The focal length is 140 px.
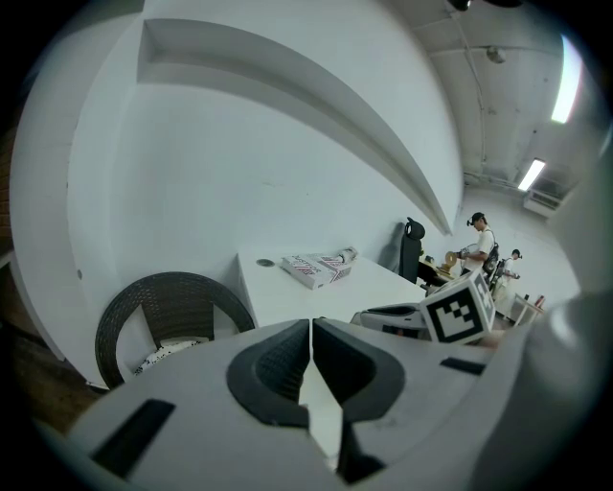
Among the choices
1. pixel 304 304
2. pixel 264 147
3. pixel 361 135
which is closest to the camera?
pixel 304 304

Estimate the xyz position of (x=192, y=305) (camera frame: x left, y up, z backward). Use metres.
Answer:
(0.435, -0.226, -0.435)

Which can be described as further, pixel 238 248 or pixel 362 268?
pixel 362 268

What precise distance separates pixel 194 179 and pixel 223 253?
28.3 cm

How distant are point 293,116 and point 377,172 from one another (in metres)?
0.622

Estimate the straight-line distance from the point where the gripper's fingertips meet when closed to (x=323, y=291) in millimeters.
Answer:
342

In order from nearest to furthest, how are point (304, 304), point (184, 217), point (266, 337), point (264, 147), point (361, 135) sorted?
point (266, 337) < point (304, 304) < point (184, 217) < point (264, 147) < point (361, 135)

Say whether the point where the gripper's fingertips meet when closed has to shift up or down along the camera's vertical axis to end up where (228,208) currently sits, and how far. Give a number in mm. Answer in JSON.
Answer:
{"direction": "up", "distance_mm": 185}

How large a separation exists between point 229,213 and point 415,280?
158.8 centimetres

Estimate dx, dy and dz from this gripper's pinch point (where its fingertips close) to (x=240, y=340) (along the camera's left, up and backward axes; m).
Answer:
(0.046, -0.001, 0.040)

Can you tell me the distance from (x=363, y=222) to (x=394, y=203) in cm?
41.0

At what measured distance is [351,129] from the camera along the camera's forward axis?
0.622m

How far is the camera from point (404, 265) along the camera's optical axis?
103.0 cm

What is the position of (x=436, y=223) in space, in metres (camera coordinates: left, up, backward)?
(-2.257, 0.378, -2.041)

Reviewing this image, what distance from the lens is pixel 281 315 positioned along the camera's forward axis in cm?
29.5

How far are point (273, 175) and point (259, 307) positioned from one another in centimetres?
46.3

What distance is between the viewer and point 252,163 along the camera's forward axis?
1.514 feet

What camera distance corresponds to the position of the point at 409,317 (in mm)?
168

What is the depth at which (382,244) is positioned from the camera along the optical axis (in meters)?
1.114

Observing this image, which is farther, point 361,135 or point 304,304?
point 361,135

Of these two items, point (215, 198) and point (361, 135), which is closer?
point (215, 198)

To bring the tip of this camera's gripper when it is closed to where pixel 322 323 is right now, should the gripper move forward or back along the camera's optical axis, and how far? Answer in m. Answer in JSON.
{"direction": "back", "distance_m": 0.018}

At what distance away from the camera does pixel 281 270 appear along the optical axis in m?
0.494

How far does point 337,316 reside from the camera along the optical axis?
33.4cm

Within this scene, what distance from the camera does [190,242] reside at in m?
0.429

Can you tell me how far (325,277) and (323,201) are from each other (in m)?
0.382

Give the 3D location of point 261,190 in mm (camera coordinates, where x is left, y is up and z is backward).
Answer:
(174, 208, -513)
